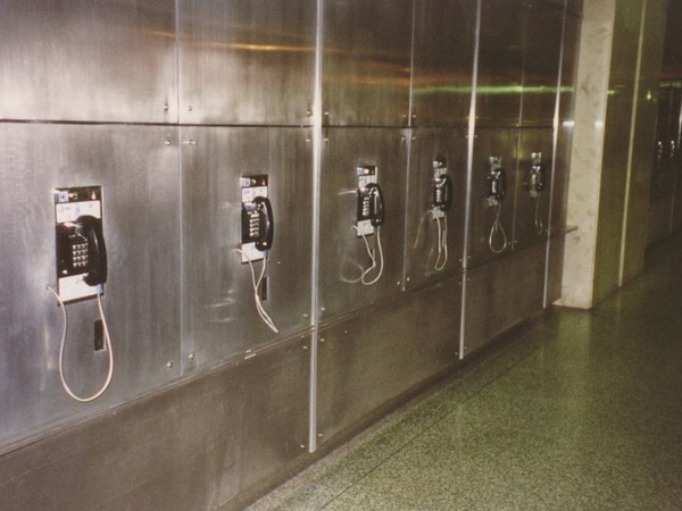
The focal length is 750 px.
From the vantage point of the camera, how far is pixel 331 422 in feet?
11.8

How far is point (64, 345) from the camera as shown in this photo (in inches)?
84.6

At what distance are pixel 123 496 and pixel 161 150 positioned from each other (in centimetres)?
116

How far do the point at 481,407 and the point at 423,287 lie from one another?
0.78 metres

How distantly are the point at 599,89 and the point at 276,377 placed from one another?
14.7 feet

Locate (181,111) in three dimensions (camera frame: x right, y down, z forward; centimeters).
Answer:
(-53, -48, 248)

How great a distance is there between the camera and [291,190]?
3098mm

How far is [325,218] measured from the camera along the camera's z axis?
3.37m

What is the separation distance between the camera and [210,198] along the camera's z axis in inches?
105

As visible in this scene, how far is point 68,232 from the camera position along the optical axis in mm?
2107

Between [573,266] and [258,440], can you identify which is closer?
[258,440]

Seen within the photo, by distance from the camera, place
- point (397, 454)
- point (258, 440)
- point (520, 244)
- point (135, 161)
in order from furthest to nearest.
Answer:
point (520, 244) → point (397, 454) → point (258, 440) → point (135, 161)

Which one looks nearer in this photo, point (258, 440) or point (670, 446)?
point (258, 440)

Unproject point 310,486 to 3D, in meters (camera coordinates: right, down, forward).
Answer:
(-0.14, 1.04, 3.35)

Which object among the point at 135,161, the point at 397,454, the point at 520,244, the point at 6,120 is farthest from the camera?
the point at 520,244

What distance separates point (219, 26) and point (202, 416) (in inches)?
55.7

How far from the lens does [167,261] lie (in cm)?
251

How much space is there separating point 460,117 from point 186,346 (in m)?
2.53

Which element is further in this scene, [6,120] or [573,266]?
[573,266]

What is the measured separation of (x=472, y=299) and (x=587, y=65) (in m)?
2.68

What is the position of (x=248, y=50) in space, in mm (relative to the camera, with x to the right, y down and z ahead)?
(-343, -759, 2752)

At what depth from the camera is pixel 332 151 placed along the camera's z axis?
3.34m

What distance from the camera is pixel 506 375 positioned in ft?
16.3
